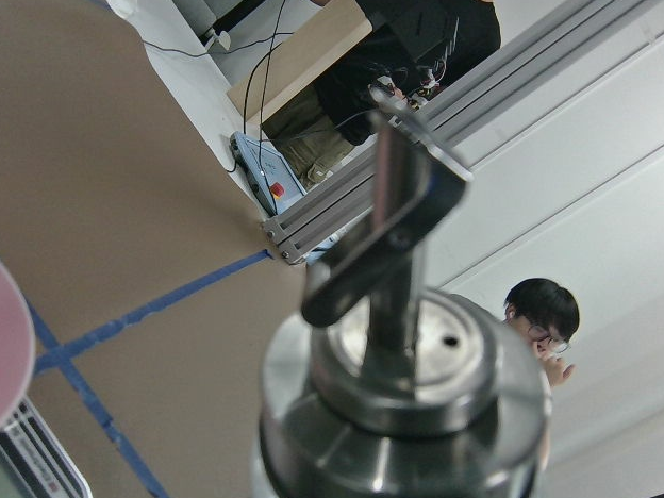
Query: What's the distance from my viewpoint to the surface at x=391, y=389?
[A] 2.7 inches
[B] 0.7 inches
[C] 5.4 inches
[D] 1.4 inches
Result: [C] 5.4 inches
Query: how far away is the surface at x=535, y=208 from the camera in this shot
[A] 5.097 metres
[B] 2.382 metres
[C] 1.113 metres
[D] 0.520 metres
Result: [B] 2.382 metres
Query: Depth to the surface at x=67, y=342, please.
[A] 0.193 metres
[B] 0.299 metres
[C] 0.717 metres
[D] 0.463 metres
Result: [B] 0.299 metres
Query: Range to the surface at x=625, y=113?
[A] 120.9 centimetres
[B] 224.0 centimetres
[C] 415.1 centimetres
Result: [B] 224.0 centimetres
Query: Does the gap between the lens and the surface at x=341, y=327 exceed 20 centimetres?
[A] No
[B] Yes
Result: [A] No
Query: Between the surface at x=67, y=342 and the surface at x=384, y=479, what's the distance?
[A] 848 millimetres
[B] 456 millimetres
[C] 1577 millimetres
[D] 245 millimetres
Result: [D] 245 millimetres
